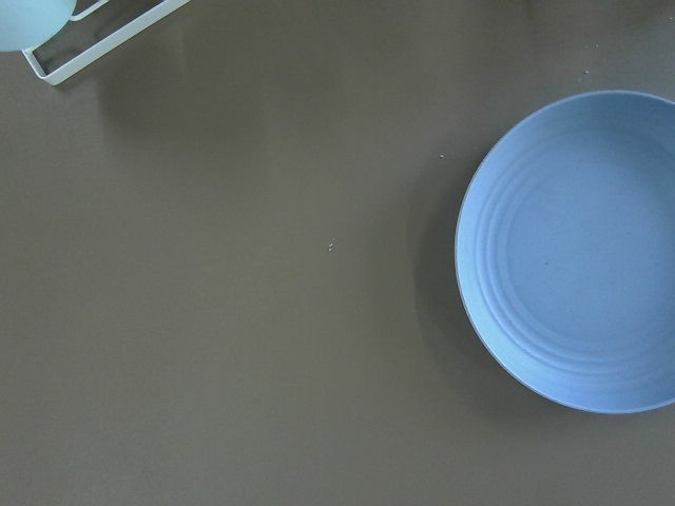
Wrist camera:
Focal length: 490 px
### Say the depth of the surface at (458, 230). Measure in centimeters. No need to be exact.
Around 35 centimeters.

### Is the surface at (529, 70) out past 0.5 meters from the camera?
no

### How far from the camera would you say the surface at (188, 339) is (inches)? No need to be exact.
Close to 15 inches.

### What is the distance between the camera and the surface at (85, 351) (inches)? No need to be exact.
Approximately 15 inches.

